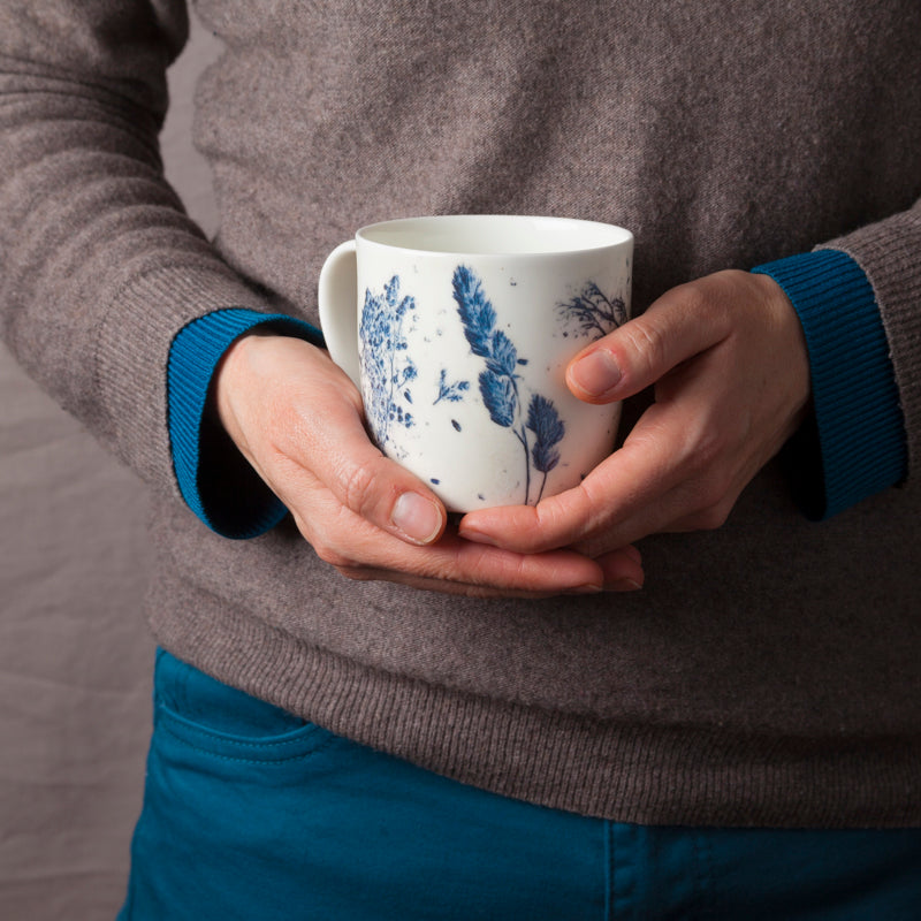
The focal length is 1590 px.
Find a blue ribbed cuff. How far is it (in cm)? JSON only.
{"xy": [842, 383], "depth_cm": 50.4}
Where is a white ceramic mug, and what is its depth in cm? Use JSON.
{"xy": [478, 347], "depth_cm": 44.6}
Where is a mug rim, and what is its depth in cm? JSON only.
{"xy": [465, 221], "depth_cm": 51.0}
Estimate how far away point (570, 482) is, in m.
0.473
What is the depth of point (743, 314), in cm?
47.7
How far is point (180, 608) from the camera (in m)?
0.614
